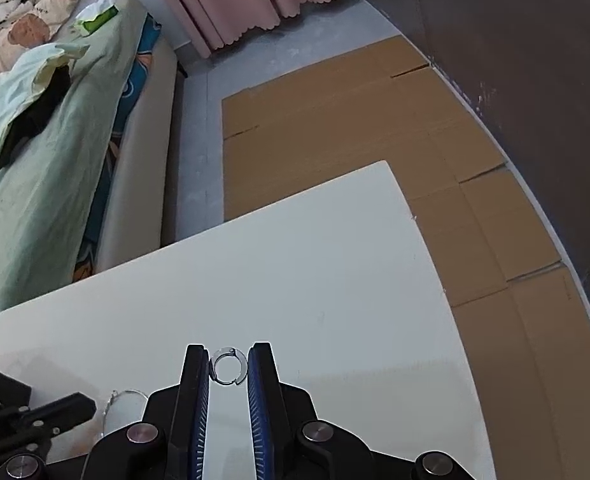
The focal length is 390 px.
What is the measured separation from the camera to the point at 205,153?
1133 millimetres

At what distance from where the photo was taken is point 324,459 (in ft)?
0.223

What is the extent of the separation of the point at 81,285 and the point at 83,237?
1.057 feet

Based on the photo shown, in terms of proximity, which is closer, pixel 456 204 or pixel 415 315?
pixel 415 315

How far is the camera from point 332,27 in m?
1.335

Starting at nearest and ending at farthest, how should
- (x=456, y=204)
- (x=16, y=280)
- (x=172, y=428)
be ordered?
(x=172, y=428), (x=16, y=280), (x=456, y=204)

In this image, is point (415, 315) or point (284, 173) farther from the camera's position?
point (284, 173)

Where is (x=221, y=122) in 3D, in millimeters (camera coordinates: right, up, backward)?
(-227, 376, -1203)

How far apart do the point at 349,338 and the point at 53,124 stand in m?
0.715

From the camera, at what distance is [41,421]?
0.189 meters

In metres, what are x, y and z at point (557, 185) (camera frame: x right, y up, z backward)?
(0.472, 0.099, -0.577)

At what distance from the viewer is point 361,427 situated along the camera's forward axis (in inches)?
7.22

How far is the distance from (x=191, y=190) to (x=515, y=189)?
2.688 feet

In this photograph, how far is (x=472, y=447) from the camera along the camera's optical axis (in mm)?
156

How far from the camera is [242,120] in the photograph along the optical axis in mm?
1164

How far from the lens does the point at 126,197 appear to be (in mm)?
735

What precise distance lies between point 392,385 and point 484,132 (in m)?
0.811

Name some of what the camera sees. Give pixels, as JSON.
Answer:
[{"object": "small silver ring", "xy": [227, 366]}, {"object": "hoop", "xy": [117, 400]}]
